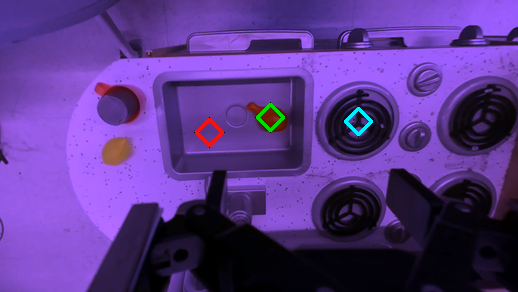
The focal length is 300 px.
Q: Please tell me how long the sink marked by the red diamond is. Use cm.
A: 25.5 cm
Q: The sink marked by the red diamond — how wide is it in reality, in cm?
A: 17.4 cm
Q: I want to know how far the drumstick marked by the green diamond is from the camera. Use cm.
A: 51.2 cm
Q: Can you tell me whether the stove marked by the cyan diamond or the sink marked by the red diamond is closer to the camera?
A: the stove
